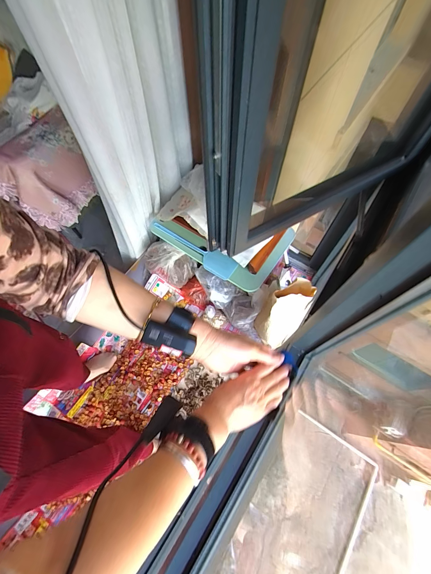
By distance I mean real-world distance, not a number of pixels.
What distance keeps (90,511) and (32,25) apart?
0.91 meters

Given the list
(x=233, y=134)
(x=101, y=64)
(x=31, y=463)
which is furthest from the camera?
(x=101, y=64)

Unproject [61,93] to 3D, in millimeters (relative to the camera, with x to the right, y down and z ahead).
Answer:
(-407, -513, 679)

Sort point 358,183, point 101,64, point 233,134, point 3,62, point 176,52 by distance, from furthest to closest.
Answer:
point 3,62 > point 176,52 > point 101,64 > point 358,183 > point 233,134

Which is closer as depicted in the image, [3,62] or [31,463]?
[31,463]

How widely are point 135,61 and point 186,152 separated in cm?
47.3

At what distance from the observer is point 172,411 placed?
1.230ft

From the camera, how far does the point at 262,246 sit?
1.08m

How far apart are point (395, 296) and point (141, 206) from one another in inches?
44.35

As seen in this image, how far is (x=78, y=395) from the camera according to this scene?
112.5 cm

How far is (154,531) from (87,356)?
3.519 feet

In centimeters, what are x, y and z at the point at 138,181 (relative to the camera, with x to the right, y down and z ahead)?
(-32.3, -43.9, 106.7)

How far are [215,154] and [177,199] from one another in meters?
0.82

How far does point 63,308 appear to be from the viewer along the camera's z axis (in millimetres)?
325

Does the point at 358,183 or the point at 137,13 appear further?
the point at 137,13

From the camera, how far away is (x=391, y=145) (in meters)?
0.67

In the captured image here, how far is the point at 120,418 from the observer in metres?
1.07

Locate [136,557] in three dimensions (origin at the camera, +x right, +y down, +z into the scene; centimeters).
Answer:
(-7.3, 24.8, 23.4)

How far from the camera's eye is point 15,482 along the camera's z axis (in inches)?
17.70

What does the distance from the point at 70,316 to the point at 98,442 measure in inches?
17.98

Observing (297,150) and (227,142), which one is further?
(297,150)

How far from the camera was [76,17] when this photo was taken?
637 millimetres

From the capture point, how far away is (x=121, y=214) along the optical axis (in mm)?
1072
